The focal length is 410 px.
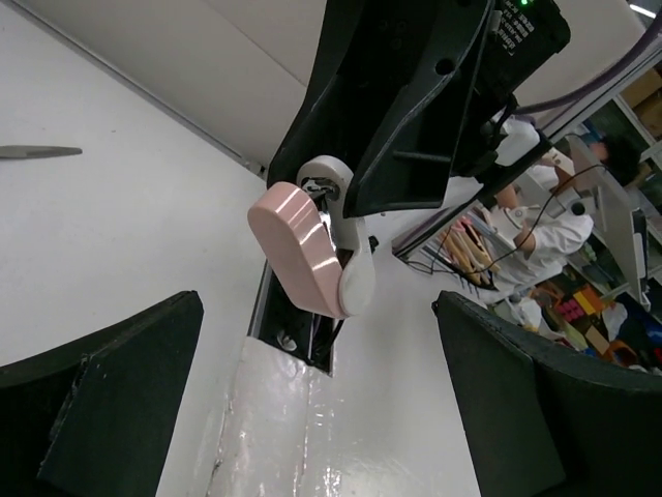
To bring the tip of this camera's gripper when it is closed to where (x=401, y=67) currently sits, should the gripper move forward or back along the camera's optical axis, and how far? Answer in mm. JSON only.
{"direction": "forward", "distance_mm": 30}

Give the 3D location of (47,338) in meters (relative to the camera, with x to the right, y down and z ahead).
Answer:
(-0.243, 0.071, 0.339)

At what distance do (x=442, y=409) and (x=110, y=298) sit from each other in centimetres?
51.1

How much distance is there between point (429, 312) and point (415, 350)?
139mm

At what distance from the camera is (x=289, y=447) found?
427 mm

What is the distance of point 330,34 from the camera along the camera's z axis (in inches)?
7.40

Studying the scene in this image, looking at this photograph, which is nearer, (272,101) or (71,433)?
(71,433)

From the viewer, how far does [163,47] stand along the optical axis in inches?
25.36

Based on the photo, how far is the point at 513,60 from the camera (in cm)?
24.5

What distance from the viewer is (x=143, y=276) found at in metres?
0.435

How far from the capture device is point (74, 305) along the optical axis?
36.9 centimetres

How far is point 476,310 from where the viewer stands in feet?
0.386

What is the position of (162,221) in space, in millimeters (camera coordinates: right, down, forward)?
(-212, -41, 499)

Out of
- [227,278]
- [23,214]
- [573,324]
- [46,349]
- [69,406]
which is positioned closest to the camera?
[69,406]

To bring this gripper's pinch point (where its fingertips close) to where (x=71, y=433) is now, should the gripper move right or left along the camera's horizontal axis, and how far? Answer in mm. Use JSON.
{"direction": "left", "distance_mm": 45}

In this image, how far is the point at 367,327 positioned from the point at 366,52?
0.506m

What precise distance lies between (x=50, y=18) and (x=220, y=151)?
317 millimetres

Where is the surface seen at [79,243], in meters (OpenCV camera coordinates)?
(-0.259, -0.011, 0.408)

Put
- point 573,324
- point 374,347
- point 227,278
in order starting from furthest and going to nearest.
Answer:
1. point 573,324
2. point 374,347
3. point 227,278

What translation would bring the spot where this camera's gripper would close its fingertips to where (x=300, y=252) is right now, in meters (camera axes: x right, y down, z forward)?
(-0.006, -0.017, -0.007)

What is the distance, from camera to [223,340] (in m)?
0.455

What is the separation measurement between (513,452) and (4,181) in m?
0.489

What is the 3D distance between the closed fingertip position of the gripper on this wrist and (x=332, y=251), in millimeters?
19

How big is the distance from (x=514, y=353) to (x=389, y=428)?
0.504 meters

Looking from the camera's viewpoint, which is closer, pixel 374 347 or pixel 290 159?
pixel 290 159

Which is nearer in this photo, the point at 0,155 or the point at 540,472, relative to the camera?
the point at 540,472

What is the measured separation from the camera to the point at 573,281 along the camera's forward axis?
4.226 metres
